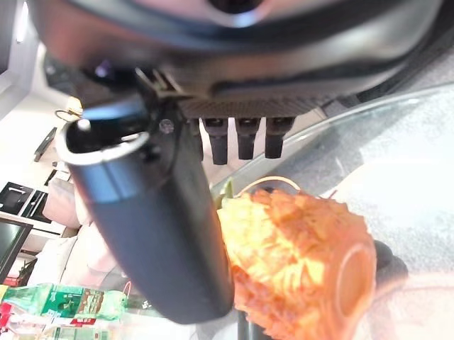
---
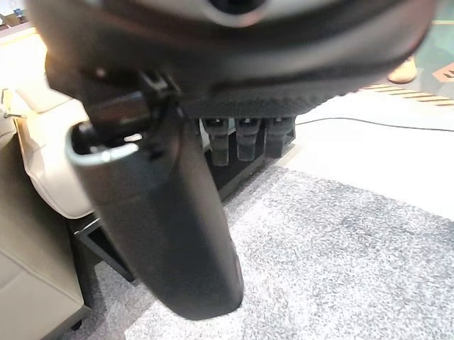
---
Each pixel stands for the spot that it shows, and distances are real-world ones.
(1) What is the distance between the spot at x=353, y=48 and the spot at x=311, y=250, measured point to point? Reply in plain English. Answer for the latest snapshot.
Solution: Around 473 mm, point to point.
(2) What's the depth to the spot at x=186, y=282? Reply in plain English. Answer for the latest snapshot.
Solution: 79 mm or so.
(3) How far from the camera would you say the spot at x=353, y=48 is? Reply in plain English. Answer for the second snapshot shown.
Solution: That's 50 mm.
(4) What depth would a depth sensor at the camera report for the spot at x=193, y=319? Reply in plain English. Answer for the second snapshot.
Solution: The depth is 94 mm.
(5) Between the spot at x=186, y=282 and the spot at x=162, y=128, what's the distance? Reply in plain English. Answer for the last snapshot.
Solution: Best guess: 57 mm.
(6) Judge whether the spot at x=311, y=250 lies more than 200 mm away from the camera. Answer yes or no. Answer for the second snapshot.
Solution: yes
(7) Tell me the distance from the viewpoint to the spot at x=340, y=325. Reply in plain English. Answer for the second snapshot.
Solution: 348 mm, roughly.
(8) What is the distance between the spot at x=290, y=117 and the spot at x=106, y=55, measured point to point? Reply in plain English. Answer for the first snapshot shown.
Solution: Estimated: 73 mm.
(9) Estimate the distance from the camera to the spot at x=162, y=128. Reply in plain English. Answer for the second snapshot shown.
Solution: The camera is 59 mm from the spot at x=162, y=128.
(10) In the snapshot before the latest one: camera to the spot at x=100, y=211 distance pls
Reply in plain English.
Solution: 56 mm.
